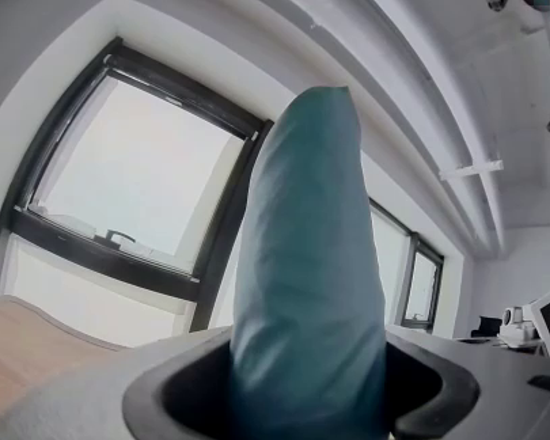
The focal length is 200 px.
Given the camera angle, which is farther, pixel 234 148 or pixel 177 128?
pixel 234 148

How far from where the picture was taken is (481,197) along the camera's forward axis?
1384 mm

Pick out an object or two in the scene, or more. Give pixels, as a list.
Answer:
- umbrella (307, 287)

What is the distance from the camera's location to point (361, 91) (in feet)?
3.05

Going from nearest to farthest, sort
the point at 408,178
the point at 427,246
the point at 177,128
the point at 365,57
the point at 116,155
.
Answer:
the point at 365,57
the point at 116,155
the point at 177,128
the point at 408,178
the point at 427,246

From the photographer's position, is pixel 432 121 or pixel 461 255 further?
pixel 461 255

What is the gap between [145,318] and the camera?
78.3 centimetres

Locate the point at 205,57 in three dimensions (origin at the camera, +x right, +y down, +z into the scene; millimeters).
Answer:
(-323, -711, 764)

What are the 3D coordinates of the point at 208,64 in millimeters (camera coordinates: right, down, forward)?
(-319, -704, 803)

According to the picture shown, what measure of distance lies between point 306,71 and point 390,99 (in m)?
0.47

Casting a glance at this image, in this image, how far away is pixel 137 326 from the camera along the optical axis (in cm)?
76.1

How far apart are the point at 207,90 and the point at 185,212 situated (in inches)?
24.55

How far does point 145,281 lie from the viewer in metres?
0.77

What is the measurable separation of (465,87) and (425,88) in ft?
0.70

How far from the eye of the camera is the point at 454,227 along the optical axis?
176.3 cm

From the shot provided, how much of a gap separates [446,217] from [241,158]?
78.10 inches

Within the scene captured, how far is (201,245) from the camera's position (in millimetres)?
888

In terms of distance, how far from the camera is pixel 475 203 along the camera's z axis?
1346 millimetres
